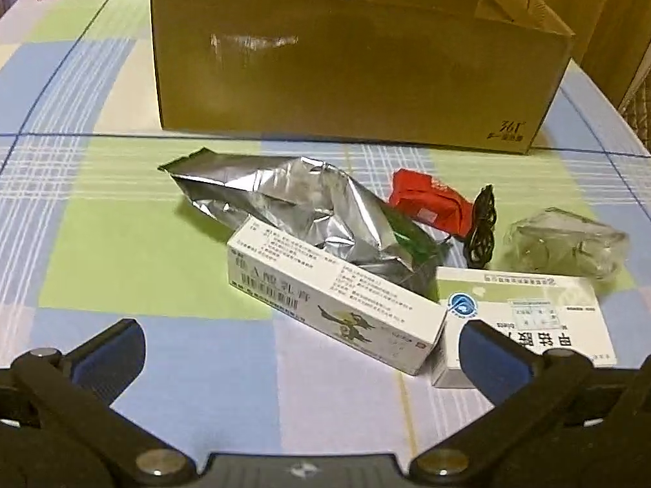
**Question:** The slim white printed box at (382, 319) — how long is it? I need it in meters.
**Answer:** 0.126

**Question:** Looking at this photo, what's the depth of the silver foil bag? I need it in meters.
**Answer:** 0.304

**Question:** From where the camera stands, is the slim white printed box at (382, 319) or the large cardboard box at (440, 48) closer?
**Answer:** slim white printed box

